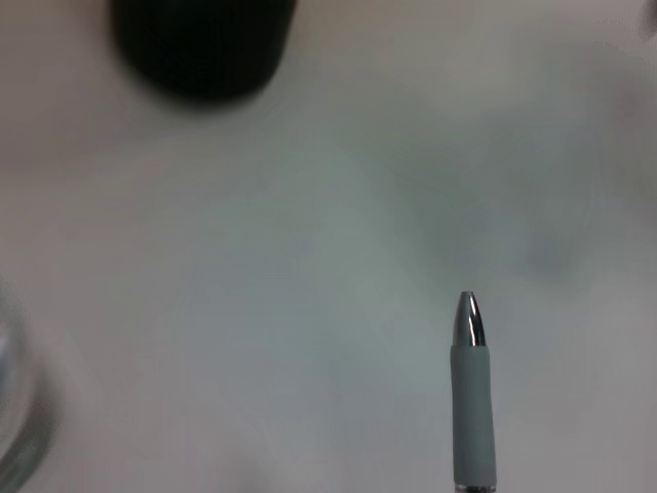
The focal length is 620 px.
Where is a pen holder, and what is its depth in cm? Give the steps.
Pixel: (200, 46)
Edge pixels: (120, 52), (282, 52)
Size in the image = 282 − 120 = 162 px
Physical size ≈ 6.8 cm
Depth = focal length × physical size / size in the image = 620 × 6.8 / 162 = 26.0 cm
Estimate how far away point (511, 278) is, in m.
0.299
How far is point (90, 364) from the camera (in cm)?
23.7
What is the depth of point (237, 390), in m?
0.247
